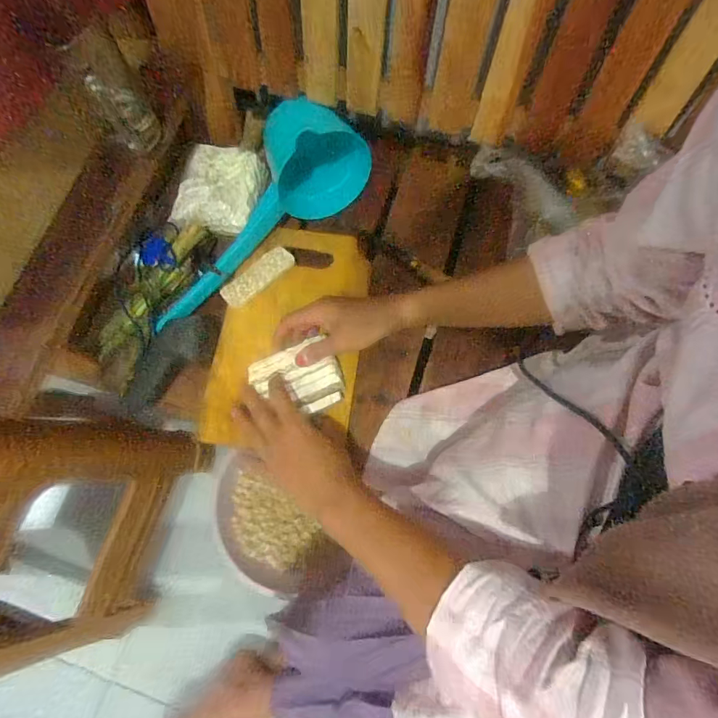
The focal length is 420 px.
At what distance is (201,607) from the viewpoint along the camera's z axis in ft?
2.543

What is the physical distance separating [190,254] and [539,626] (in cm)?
53.0

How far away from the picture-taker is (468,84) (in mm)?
465

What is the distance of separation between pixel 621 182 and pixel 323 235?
34.5 cm

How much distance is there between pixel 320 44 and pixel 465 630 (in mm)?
577

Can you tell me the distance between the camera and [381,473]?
482 mm

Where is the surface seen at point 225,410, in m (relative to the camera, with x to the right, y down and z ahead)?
(-0.160, 0.062, 0.505)

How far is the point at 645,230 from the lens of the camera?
293mm

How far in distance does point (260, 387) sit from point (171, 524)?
0.512m

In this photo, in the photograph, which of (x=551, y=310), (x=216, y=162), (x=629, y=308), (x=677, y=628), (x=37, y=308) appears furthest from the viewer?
(x=216, y=162)

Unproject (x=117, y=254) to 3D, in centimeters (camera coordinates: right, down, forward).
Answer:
(-29.1, -12.5, 50.6)

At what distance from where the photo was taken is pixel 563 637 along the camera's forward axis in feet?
0.800

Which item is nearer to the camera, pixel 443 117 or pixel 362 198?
pixel 443 117

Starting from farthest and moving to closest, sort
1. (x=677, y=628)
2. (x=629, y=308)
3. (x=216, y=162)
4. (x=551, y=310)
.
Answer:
(x=216, y=162) → (x=551, y=310) → (x=629, y=308) → (x=677, y=628)

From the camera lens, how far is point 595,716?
212mm

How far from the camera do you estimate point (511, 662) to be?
0.784ft

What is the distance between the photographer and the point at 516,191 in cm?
49.4

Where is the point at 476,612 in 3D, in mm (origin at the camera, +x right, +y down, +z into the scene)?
(75, 161, 267)

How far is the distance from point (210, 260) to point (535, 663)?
0.531 meters

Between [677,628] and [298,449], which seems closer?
[677,628]

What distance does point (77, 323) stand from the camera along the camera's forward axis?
48.8 cm

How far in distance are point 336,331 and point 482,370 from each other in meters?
0.200

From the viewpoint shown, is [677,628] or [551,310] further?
[551,310]
